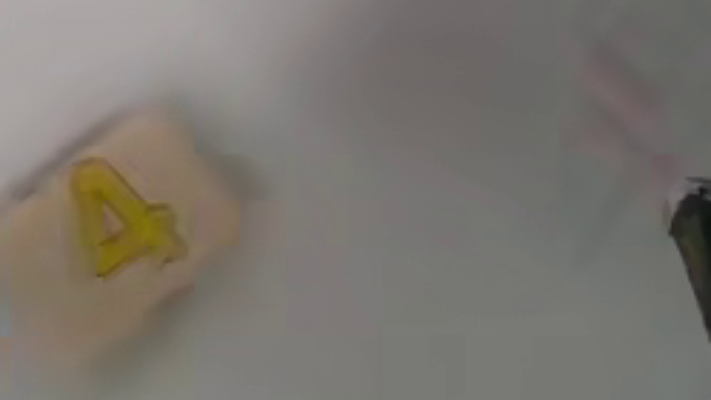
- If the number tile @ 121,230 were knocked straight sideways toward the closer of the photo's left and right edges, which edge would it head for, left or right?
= left
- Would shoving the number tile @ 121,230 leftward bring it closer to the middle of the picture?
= no
